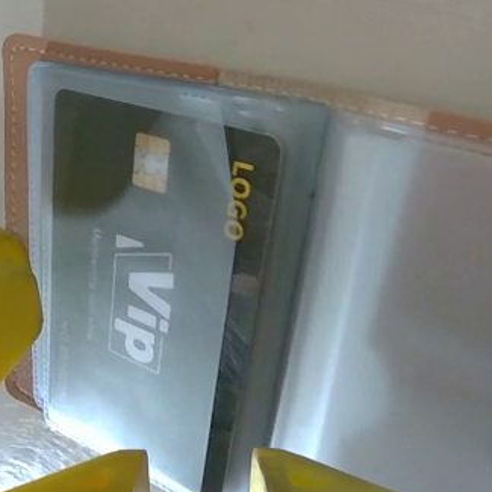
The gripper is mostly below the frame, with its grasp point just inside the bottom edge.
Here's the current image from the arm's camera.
* **offset from gripper axis to the black credit card near [162, 197]:** Left 0.3 inches, up 1.2 inches
* **end-effector offset to the card holder near [465, 323]:** Right 1.8 inches, up 0.6 inches, forward 0.8 inches
* **TCP approach distance the black credit card near [162, 197]:** 1.7 inches
